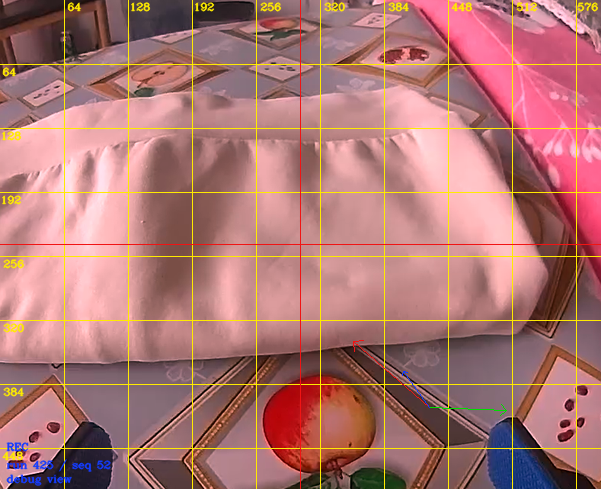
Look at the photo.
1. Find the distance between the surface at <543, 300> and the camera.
approx. 263 millimetres
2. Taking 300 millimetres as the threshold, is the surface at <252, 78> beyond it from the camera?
yes
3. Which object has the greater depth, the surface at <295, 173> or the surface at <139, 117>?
the surface at <139, 117>
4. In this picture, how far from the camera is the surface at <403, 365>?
approx. 232 millimetres
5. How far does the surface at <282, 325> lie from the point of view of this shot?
approx. 220 millimetres
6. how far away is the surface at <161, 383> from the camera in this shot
approx. 221 millimetres
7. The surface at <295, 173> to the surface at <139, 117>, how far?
approx. 140 millimetres
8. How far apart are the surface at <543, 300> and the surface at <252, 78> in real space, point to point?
approx. 386 millimetres
